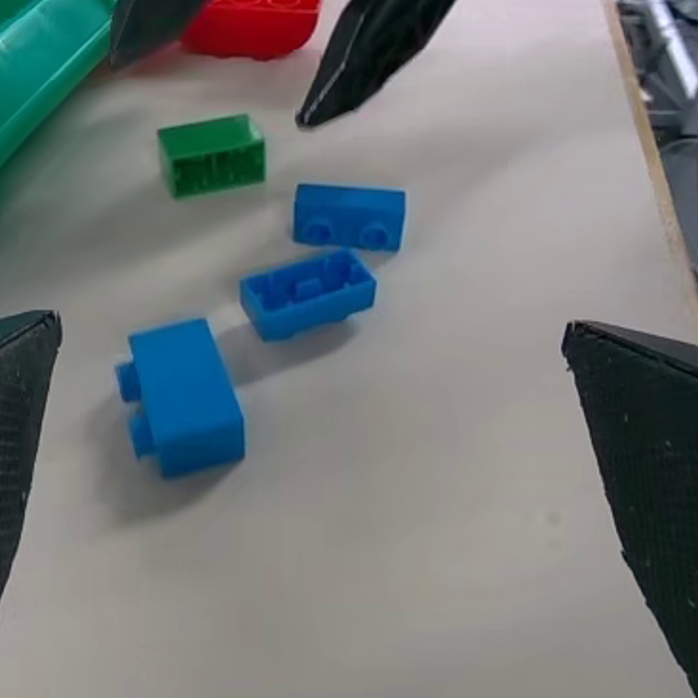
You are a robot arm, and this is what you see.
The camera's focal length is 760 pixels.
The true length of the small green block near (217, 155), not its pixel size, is 3.4 centimeters.
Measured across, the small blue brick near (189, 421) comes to 2.1 centimeters.
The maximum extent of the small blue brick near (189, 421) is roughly 3.6 centimeters.
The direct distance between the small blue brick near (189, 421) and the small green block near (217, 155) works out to 11.0 centimeters.
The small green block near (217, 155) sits 24.6 centimeters from the camera.
